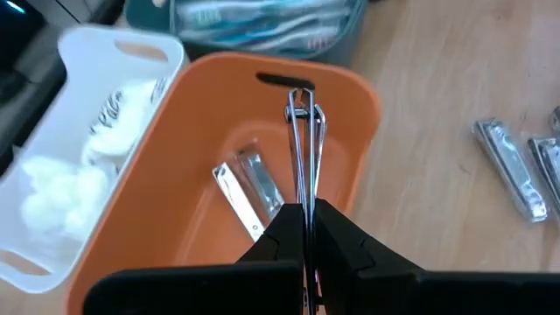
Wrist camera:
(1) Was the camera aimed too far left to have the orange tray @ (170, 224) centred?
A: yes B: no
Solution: B: no
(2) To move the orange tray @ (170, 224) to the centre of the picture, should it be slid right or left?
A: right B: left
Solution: A: right
